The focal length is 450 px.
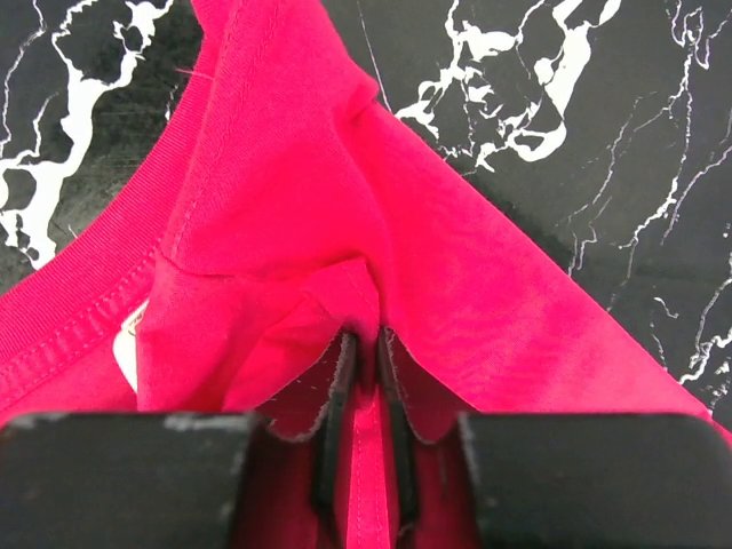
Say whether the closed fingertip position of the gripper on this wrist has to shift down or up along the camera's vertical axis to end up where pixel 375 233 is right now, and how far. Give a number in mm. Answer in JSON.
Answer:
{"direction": "up", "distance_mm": 34}

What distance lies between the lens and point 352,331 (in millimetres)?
139

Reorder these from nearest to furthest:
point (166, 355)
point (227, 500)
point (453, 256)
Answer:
point (227, 500), point (166, 355), point (453, 256)

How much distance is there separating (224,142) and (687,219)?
0.172 m

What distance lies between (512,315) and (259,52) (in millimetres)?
116

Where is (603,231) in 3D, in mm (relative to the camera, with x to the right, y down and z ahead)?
(88, -18, 168)

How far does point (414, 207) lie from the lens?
149 mm

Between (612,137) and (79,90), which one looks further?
(612,137)

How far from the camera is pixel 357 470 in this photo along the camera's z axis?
156mm

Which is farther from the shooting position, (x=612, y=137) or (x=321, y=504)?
(x=612, y=137)

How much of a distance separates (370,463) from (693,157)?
6.58 inches

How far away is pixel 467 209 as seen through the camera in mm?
151

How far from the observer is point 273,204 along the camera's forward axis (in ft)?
0.435

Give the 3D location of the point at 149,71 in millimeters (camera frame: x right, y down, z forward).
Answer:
(-69, -65, 138)

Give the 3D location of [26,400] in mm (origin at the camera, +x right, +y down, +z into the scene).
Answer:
(-106, 37, 136)

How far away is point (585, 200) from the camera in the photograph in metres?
0.165

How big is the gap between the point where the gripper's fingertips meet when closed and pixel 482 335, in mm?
41

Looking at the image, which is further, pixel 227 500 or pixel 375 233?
pixel 375 233

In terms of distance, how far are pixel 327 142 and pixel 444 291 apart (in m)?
0.062

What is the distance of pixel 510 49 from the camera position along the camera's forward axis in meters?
0.153

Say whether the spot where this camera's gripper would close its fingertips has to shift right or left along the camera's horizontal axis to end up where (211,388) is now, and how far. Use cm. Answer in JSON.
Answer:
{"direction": "left", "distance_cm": 4.7}

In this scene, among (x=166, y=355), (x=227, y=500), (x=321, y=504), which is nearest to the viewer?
(x=227, y=500)

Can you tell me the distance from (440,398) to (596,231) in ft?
0.380

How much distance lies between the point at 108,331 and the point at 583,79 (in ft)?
0.596

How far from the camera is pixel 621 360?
166 millimetres

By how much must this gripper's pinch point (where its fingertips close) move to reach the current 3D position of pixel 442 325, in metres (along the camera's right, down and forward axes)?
(0.026, -0.004, 0.005)

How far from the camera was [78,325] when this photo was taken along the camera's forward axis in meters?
0.137
